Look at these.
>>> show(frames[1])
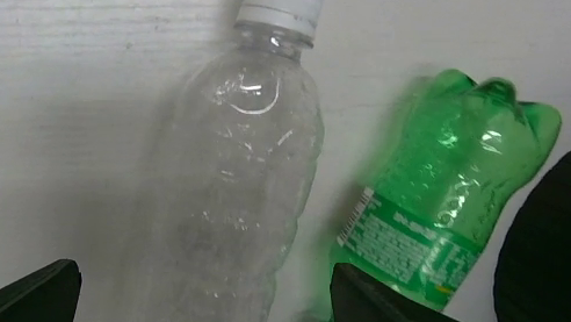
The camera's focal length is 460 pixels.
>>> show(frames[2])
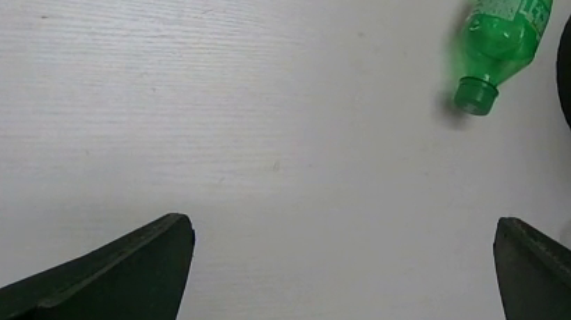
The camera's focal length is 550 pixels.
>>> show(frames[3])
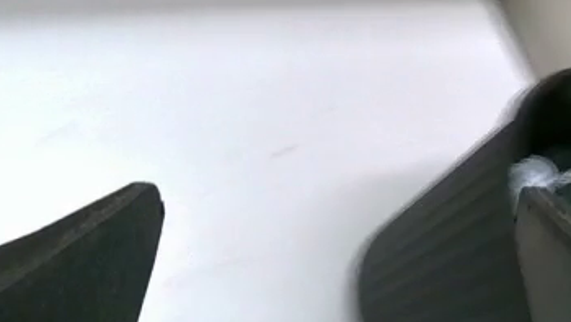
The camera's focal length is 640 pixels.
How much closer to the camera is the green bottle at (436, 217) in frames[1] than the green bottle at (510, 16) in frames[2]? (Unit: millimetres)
213 mm

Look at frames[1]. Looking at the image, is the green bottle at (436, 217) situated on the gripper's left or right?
right

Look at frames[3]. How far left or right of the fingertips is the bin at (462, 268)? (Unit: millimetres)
right 78 mm

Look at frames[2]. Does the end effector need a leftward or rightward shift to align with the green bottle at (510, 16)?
right

